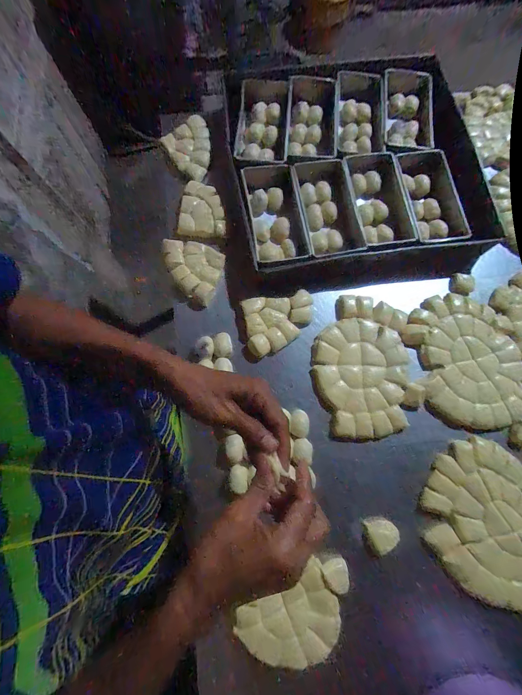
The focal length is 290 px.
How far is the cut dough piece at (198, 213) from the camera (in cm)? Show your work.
Endpoints: (201, 183), (201, 239)
Physical size ≈ 10.9 cm
Size in pixels = 239 − 183 = 56 px
Depth = focal length × physical size ÷ size in pixels = 290 × 10.9 ÷ 56 = 56.4 cm
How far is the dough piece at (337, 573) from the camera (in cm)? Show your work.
Endpoints: (331, 556), (341, 596)
Physical size ≈ 6.2 cm
Size in pixels = √((341 − 331)² + (596 − 556)²) = 41 px
Depth = focal length × physical size ÷ size in pixels = 290 × 6.2 ÷ 41 = 43.9 cm
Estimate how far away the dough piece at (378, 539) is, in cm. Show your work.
Endpoints: (381, 516), (381, 556)
Physical size ≈ 6.3 cm
Size in pixels = 556 − 516 = 40 px
Depth = focal length × physical size ÷ size in pixels = 290 × 6.3 ÷ 40 = 45.7 cm
